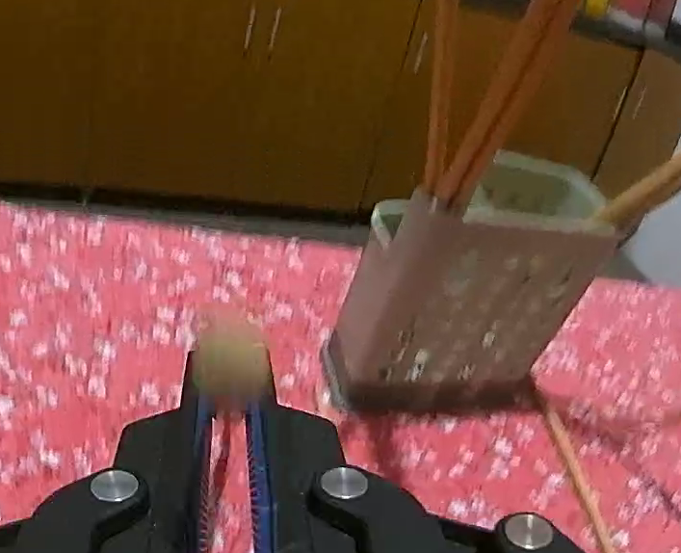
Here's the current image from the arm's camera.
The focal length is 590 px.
The range offset of the perforated beige holder at (472, 298) beyond the spot at pixel (493, 111) is 95 millimeters.
The range offset of the counter at (39, 57) beyond the spot at pixel (356, 344) is 840 millimeters.
The range offset of the spot at pixel (26, 39) beyond the spot at pixel (562, 443) is 765 millimeters.
The range offset of the spot at pixel (617, 80) beyond the spot at pixel (345, 525) is 1562 millimeters.
The direct distance between the counter at (39, 57) and the spot at pixel (617, 80) works out to 1635 millimeters.
From where the picture was taken, the spot at pixel (128, 250) is about 389 millimeters away.
